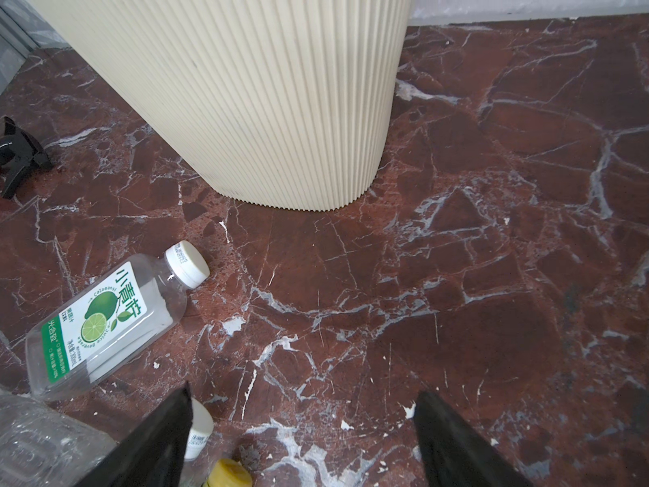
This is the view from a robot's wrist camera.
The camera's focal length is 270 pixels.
Query: Say how far the surface at <61, 229> is from the surface at <41, 246>.
Options: 4.2 centimeters | 2.8 centimeters | 6.2 centimeters
Result: 2.8 centimeters
Query: The surface at <457, 185>: more than 17 centimeters from the lens or not?
Options: Yes | No
Result: Yes
Query: How far does the camera sit from the surface at <451, 42>?
Options: 33.1 centimeters | 16.5 centimeters | 66.3 centimeters | 8.2 centimeters
Result: 33.1 centimeters
Query: the surface at <41, 246> or the surface at <271, 149> nearer to camera
Options: the surface at <271, 149> | the surface at <41, 246>
Result: the surface at <271, 149>
Query: Is the surface at <514, 182> or is the surface at <61, 229> the farther one from the camera?
Options: the surface at <61, 229> | the surface at <514, 182>
Result: the surface at <61, 229>
Query: What's the depth to the surface at <64, 285>?
Options: 27.5 centimeters | 91.3 centimeters | 50.1 centimeters | 15.1 centimeters
Result: 27.5 centimeters
Query: Quick check: how far is the surface at <451, 42> from the surface at <457, 185>?
Options: 17.9 centimeters | 25.6 centimeters
Result: 17.9 centimeters
